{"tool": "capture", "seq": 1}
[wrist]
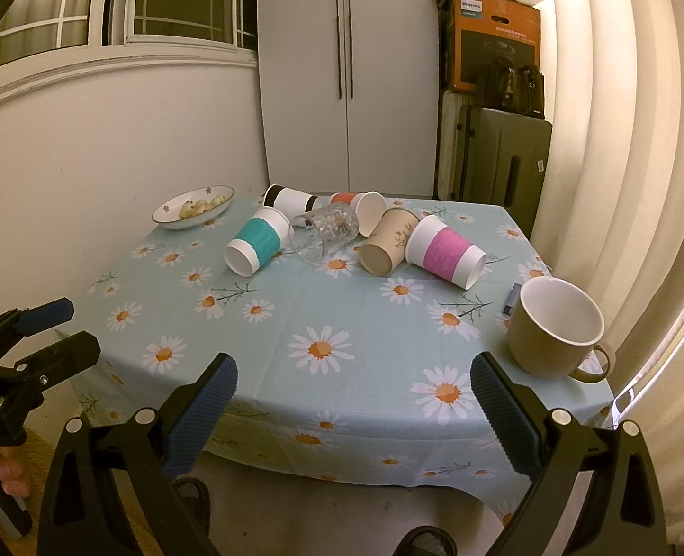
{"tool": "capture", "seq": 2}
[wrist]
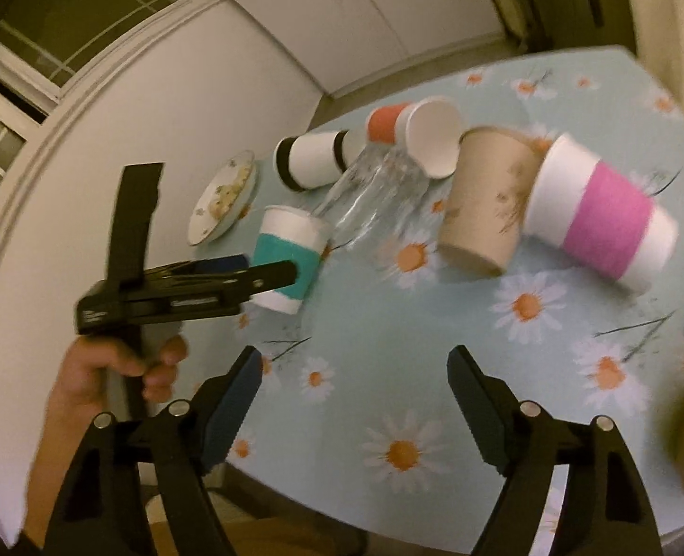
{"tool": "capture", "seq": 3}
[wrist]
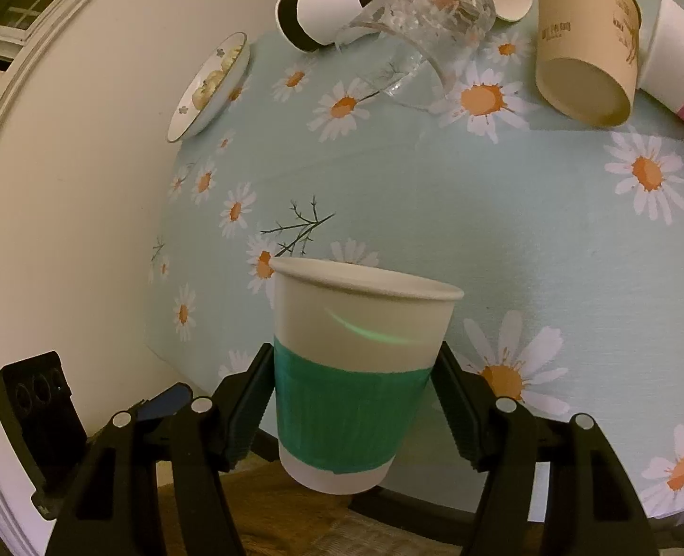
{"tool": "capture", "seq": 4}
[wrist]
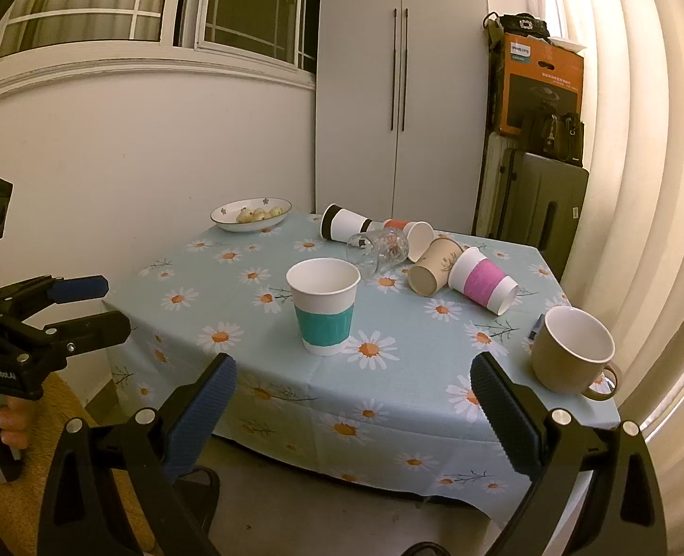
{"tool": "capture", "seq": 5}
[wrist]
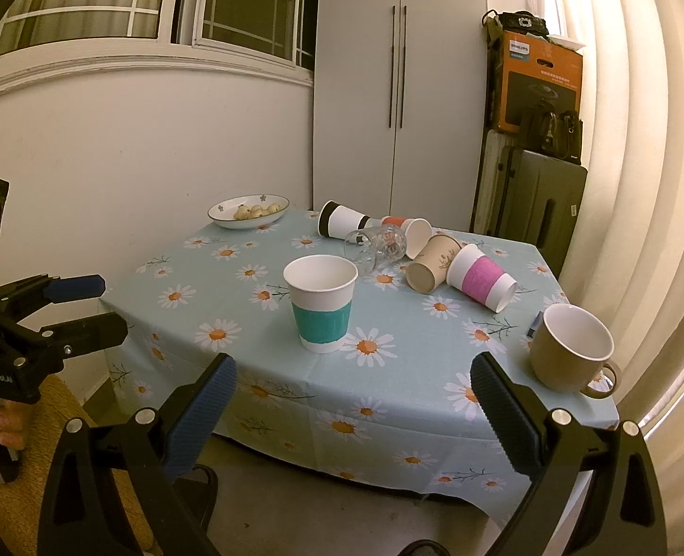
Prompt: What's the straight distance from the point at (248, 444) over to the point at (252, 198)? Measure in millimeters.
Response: 615 mm

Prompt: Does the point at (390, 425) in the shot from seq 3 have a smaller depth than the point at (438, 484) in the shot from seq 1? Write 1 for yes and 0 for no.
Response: 1

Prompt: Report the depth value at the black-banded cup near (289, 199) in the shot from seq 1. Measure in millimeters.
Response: 494 mm

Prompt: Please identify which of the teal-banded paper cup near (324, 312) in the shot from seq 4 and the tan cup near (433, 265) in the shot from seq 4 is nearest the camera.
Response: The teal-banded paper cup

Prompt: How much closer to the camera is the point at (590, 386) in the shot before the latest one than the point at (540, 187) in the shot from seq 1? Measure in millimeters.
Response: 768 mm

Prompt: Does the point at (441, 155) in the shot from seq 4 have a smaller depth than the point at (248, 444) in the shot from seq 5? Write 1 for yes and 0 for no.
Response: 0

